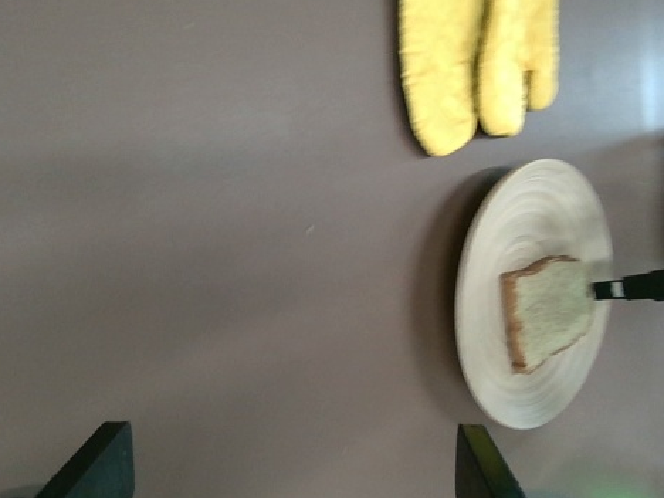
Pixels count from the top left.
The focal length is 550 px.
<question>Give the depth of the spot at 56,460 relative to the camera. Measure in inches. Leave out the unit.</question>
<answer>13.6</answer>
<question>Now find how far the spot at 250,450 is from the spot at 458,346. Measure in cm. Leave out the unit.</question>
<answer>22.2</answer>
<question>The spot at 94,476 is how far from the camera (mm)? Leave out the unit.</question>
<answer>126</answer>
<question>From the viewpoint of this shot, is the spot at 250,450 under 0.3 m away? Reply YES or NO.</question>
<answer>NO.</answer>
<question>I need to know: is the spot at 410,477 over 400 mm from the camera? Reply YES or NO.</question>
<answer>YES.</answer>
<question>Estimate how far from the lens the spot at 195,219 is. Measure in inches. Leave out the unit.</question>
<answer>15.7</answer>
